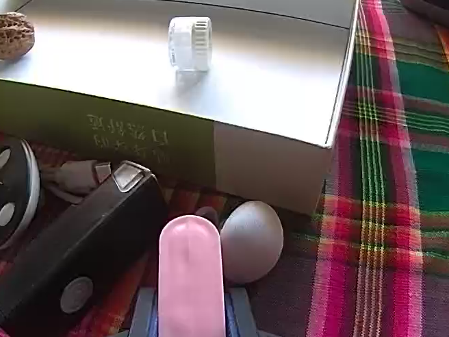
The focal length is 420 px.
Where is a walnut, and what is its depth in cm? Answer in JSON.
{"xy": [9, 35], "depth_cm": 21.7}
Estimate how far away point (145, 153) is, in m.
0.159
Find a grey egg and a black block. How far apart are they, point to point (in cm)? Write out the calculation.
Grey egg: pixel (252, 240), depth ~ 12.1 cm
Black block: pixel (81, 264), depth ~ 11.8 cm
Offset in the image plane ~ 5.0 cm
Depth offset = 12.1 - 11.8 = 0.3 cm
Distance = sqrt(offset in the image plane**2 + depth offset**2) = sqrt(5.0**2 + 0.3**2) = 5.0 cm
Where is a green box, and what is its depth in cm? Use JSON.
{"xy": [54, 120], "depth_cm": 16.2}
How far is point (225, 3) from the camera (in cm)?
24.7
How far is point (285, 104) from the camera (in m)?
0.187
